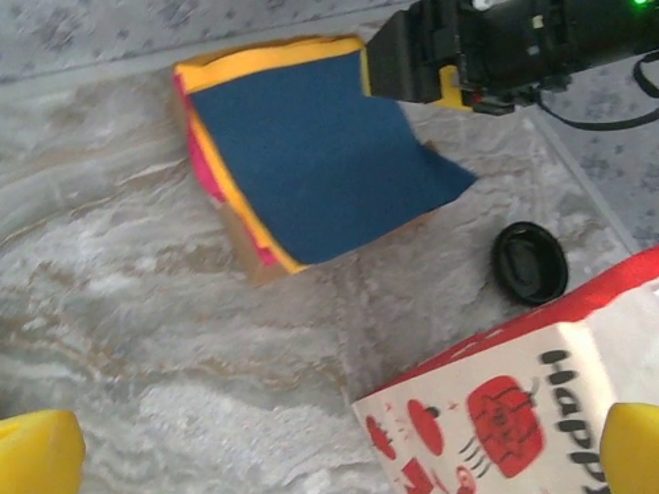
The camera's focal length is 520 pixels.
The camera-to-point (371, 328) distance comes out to 472 mm.
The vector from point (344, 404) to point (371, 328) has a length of 73 mm.
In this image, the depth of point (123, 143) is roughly 477 mm.
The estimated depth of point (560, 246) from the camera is 541 mm.
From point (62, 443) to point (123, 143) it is 434 mm.
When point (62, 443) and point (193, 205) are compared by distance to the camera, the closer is point (62, 443).
